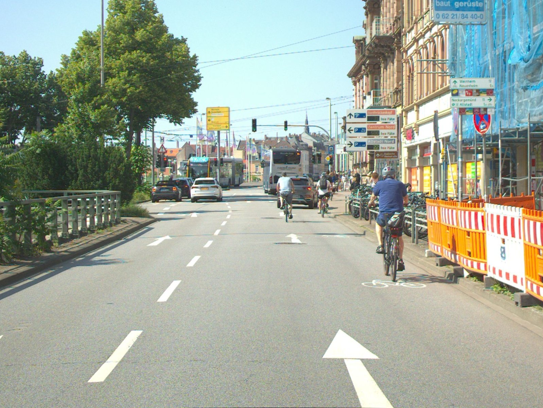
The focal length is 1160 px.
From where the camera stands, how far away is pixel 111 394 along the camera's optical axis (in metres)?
8.55

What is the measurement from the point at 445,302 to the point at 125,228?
21.2 metres

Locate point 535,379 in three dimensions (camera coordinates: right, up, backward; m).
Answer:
(2.10, -1.39, -9.29)

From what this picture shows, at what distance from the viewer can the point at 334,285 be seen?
17297mm

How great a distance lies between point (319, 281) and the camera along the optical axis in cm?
1803

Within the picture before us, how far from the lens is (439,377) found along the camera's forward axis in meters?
9.36

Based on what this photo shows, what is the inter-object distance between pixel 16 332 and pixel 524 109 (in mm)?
17806

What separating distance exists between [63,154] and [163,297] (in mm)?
30759

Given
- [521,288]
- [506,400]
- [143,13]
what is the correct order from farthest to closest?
[143,13] > [521,288] > [506,400]

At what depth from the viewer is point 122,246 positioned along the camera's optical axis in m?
28.5

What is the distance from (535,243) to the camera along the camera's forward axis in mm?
13406

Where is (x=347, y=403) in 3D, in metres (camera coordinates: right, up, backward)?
(0.53, -1.39, -8.19)

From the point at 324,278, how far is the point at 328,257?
531 cm

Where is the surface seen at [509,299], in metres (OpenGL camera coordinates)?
(3.04, -1.20, -14.82)

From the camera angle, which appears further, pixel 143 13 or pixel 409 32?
pixel 143 13

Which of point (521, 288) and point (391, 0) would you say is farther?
point (391, 0)

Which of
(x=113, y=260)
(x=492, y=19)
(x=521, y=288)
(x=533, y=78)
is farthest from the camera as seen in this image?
(x=492, y=19)

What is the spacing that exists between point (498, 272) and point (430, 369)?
620cm

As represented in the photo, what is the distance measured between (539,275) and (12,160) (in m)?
12.1

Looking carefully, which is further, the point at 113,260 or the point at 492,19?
the point at 492,19

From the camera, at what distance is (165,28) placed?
71.6 metres

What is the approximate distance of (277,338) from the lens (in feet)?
37.6

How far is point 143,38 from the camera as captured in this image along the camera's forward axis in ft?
235
